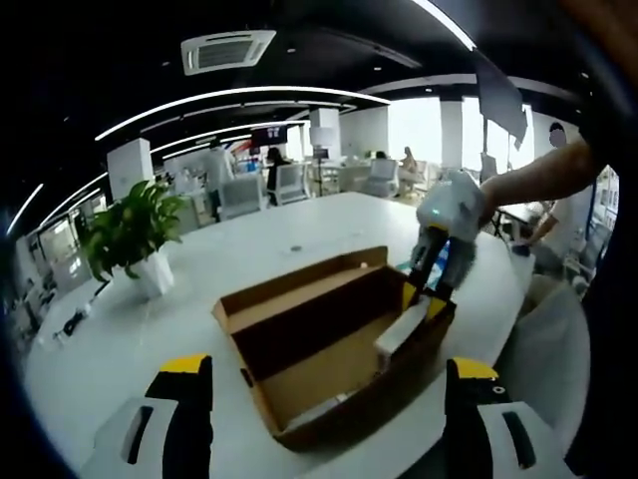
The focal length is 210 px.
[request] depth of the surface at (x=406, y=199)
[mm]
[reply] Roughly 4028 millimetres
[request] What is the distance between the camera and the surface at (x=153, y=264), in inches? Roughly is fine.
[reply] Roughly 17 inches
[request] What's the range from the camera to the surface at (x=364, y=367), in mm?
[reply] Roughly 292 millimetres
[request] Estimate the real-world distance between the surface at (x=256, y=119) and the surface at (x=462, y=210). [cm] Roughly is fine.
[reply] Roughly 719 centimetres
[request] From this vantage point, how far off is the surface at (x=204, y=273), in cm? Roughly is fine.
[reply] Roughly 56 centimetres
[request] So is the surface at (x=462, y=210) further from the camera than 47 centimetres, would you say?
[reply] Nope
